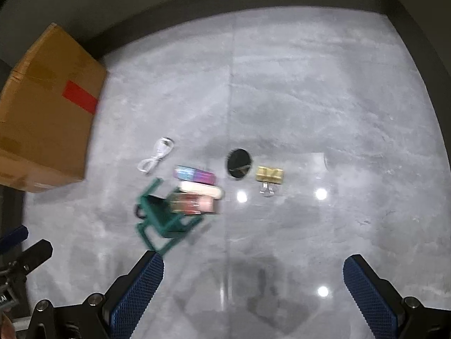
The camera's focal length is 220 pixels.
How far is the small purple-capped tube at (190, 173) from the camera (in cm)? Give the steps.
Real size ≈ 6.3 cm
Edge pixels: (173, 171), (216, 178)
Size in the image = sqrt((216 - 173)^2 + (178 - 171)^2) = 44 px
Distance = focal length * real size / size in the image = 220 * 6.3 / 44 = 31.5 cm
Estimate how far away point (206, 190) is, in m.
0.288
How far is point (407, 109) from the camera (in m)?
0.274
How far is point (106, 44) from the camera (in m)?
0.352
